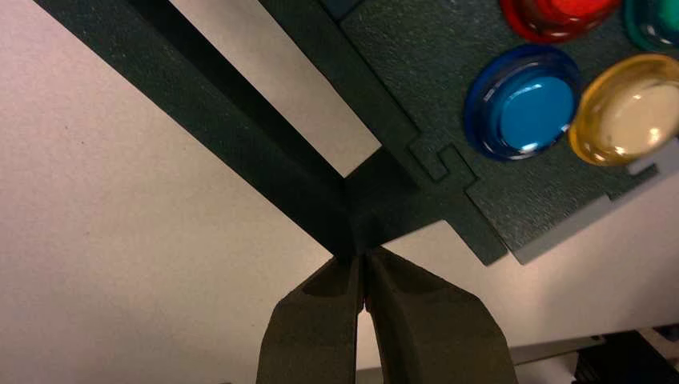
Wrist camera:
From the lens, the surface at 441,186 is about 11 centimetres away.
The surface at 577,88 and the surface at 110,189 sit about 22 centimetres from each other.
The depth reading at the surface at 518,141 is 9 centimetres.
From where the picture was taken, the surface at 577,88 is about 9 centimetres away.
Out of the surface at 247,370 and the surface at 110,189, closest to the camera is the surface at 110,189.
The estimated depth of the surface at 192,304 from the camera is 24 centimetres.
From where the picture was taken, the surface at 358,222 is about 11 centimetres away.
